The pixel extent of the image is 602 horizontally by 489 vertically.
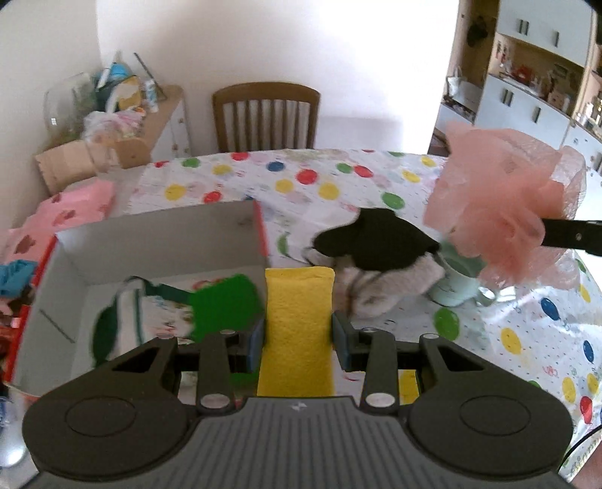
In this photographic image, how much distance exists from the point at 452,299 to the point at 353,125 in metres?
1.16

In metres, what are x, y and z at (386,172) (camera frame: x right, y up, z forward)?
(0.191, 0.171, 0.579)

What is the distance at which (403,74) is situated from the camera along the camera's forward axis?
1094 millimetres

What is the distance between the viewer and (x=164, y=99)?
2.907ft

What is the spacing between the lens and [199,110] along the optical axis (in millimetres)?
1055

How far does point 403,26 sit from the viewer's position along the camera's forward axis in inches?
35.77

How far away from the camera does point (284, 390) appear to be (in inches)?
5.00

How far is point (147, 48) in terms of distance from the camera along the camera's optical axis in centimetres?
79.0

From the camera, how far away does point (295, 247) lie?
0.41m

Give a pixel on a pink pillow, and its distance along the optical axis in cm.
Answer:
[75,207], 42.4 cm

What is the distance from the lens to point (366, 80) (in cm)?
110.5

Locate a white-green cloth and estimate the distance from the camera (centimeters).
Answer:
(124, 320), 25.6 centimeters

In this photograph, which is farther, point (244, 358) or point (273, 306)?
point (273, 306)

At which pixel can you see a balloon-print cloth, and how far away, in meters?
(301, 181), 0.532 meters

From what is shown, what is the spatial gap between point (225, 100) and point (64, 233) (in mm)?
960

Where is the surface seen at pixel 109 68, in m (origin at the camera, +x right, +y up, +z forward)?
(-0.683, 0.658, 0.682)

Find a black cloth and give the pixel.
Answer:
(376, 241)

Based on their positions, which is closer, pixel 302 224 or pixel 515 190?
pixel 515 190

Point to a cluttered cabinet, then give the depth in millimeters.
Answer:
[158,120], 723 millimeters

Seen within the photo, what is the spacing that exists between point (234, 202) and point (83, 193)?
1.296ft

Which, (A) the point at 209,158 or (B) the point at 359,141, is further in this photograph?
(B) the point at 359,141

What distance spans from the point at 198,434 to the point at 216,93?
1.20 m

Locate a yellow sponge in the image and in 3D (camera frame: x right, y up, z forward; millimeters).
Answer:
(297, 324), at (-1, -39, 146)
